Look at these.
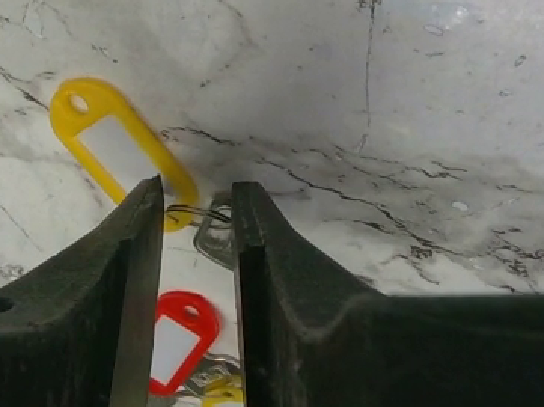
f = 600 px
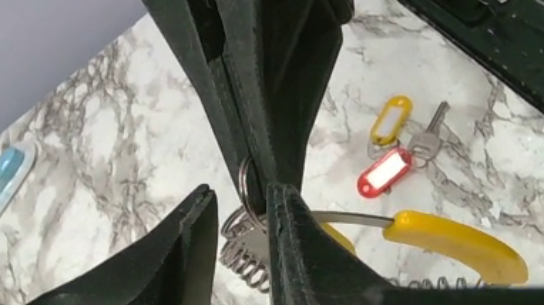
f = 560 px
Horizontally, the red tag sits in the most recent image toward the right.
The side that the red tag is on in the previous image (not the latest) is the left.
